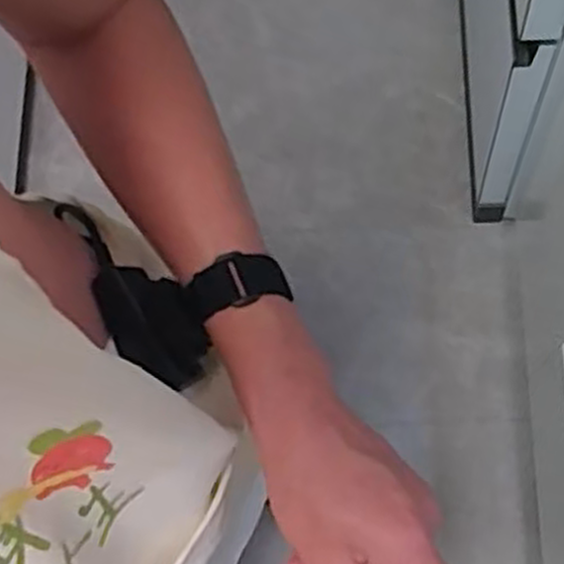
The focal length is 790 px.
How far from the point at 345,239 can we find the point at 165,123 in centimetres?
118.7

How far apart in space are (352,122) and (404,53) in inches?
7.16

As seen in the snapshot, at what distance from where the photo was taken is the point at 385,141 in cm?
169.3

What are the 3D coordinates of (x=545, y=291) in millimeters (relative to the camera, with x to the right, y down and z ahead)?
(510, 17, 1469)

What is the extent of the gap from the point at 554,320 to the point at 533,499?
0.342 meters

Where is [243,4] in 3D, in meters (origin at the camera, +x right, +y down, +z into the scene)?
(-0.074, -0.603, 1.798)

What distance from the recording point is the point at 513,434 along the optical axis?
1.448m

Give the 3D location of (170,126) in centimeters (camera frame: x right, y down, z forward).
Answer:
(-5.2, -7.6, 40.8)

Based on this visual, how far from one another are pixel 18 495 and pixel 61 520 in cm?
4.2

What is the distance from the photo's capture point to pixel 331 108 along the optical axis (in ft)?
5.687

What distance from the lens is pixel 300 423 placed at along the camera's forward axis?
0.393m

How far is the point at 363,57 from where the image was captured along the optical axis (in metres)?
1.724

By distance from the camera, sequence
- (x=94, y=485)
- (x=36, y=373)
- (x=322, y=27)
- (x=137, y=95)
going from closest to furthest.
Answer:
(x=36, y=373)
(x=94, y=485)
(x=137, y=95)
(x=322, y=27)

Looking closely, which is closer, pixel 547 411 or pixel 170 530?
pixel 170 530

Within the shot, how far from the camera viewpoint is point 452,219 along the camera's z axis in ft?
5.220

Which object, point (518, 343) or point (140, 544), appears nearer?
point (140, 544)

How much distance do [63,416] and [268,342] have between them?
124mm

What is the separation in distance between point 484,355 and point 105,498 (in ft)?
4.062

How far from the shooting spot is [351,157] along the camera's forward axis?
1.704 m

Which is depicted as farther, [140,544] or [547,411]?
[547,411]

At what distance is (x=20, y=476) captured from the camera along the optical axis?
1.022ft

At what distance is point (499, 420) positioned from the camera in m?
1.469

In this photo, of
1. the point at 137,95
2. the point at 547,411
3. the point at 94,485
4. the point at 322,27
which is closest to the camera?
the point at 94,485
